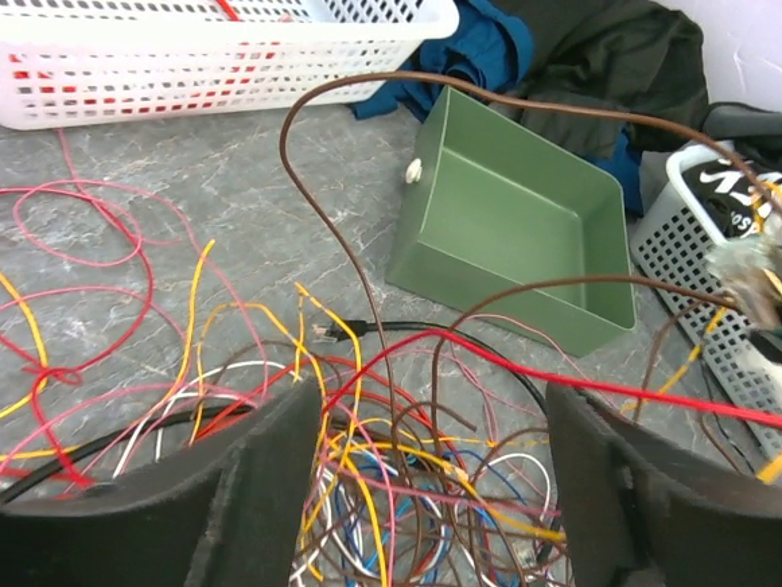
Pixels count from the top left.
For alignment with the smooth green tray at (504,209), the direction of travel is right.
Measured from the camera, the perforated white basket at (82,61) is 27.9 cm away.
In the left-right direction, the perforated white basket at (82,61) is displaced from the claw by 18.8 cm left.
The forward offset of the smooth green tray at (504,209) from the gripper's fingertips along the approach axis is 32.7 cm.
